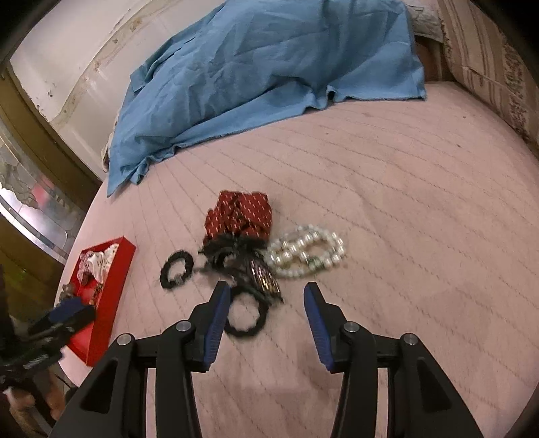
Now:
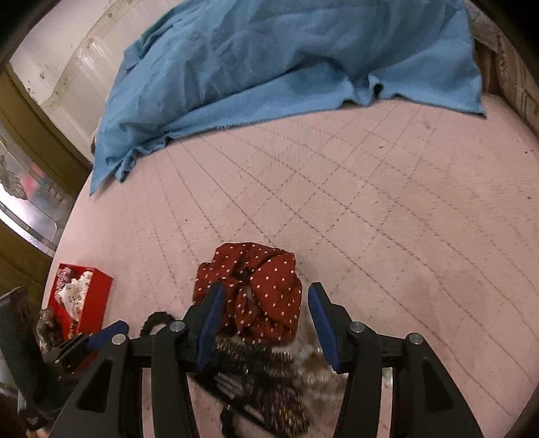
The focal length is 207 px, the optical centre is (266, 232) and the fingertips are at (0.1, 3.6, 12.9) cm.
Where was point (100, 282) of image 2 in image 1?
[126, 249]
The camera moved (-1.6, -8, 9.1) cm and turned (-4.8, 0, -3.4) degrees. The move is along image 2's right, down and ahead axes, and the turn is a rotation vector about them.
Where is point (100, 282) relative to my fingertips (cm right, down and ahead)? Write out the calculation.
In image 1: (126, 249)
Lens distortion: too large to triangulate
Depth by eye ≈ 21.1 cm
Right of the camera ≈ -22.8 cm
Down from the camera ≈ 6.9 cm
Offset = (right, down, depth) - fingertips = (-22.8, 6.9, 21.1) - (0.1, 3.6, 12.9) = (-22.9, 3.3, 8.2) cm
Between the fingers? no
